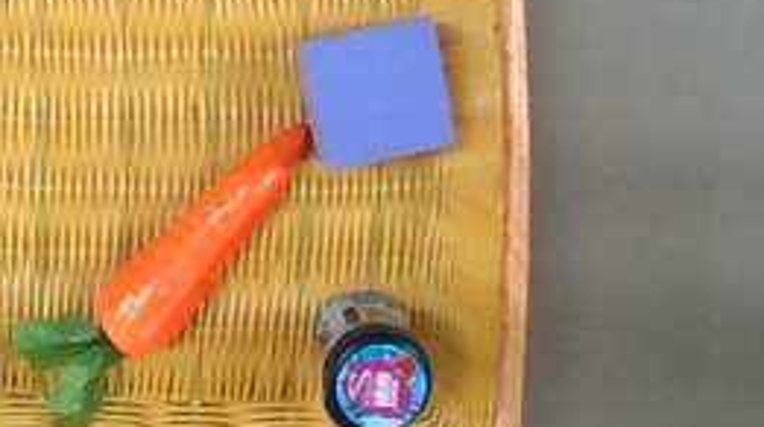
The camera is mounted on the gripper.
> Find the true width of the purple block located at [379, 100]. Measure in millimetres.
63
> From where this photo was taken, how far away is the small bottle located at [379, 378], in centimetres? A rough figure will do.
51
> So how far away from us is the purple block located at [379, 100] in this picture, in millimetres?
519
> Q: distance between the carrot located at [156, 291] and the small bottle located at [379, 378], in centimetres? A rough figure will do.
12
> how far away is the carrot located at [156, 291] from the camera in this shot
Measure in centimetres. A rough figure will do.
54
